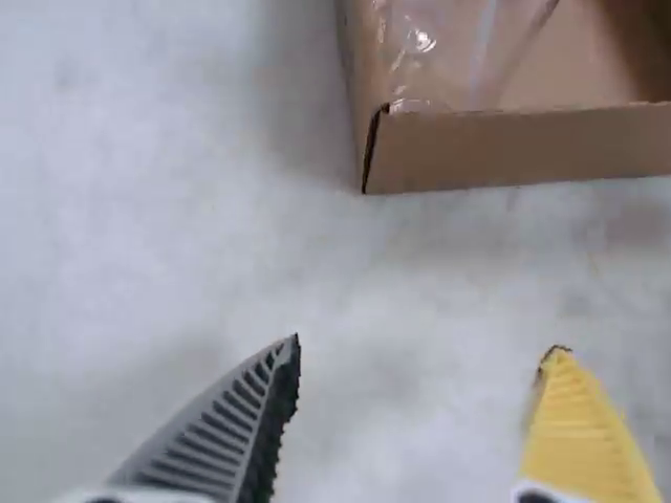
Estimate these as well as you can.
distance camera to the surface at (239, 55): 210 millimeters
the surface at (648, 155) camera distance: 177 millimeters
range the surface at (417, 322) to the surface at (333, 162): 72 millimeters
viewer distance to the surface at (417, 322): 169 millimeters
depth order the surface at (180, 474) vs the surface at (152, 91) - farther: The surface at (152, 91)
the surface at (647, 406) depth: 162 millimeters
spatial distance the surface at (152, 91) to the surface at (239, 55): 41 millimeters
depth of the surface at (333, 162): 192 millimeters
